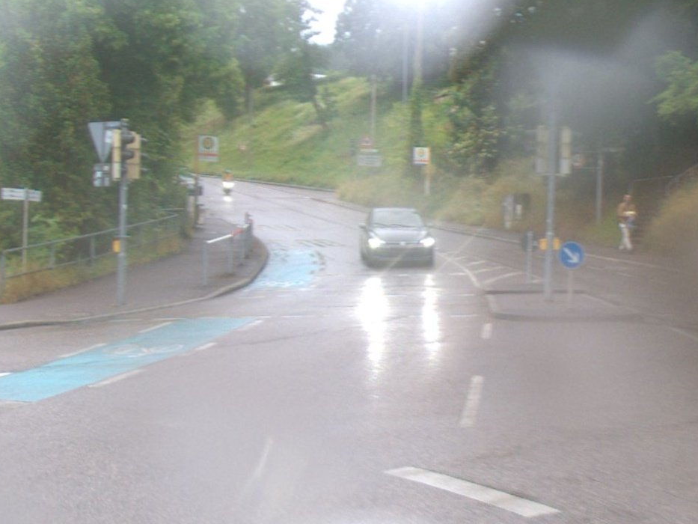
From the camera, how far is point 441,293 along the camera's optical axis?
23459 millimetres

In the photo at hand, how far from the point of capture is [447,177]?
2558 inches

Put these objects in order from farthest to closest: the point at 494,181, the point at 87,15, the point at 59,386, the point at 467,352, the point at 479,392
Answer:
the point at 494,181 → the point at 87,15 → the point at 467,352 → the point at 59,386 → the point at 479,392

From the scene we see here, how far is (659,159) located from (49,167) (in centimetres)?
2503

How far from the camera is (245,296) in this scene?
23.4 m

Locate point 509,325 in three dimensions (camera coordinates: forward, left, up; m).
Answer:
(17.20, -2.31, -0.86)

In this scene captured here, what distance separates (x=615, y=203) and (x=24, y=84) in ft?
76.6

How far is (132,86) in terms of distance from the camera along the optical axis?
114 feet

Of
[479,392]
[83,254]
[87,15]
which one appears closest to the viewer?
[479,392]

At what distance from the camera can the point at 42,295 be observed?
24336mm

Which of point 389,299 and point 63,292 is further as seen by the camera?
point 63,292

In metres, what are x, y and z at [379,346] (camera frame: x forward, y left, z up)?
(15.03, -0.38, -1.00)

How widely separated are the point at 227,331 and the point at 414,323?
106 inches

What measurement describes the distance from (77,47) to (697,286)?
14.7 m

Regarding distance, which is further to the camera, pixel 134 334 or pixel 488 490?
pixel 134 334

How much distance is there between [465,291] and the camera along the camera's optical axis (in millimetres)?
23727

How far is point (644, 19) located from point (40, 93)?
2212cm

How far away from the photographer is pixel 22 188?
25.3m

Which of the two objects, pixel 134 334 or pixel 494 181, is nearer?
pixel 134 334

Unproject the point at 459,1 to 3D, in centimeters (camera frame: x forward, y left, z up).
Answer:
(4531, -417, 939)

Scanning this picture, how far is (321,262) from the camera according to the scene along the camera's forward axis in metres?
31.6

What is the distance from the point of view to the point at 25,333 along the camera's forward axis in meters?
18.2

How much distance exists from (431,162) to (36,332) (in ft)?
178
